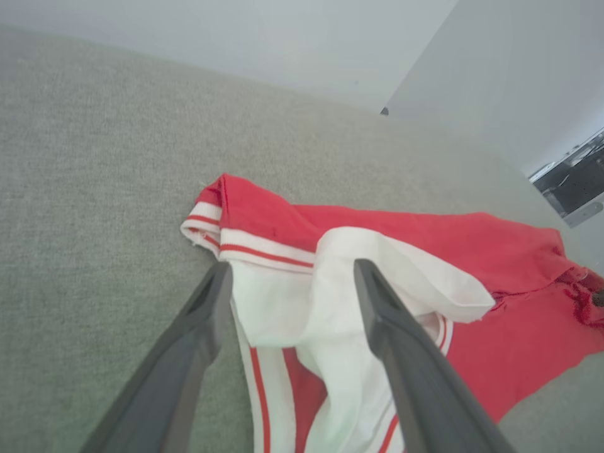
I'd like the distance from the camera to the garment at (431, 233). roughly 0.253 m
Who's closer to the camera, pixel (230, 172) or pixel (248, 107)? pixel (230, 172)
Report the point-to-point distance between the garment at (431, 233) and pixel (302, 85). roughly 0.430 m
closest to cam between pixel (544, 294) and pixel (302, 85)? pixel (544, 294)
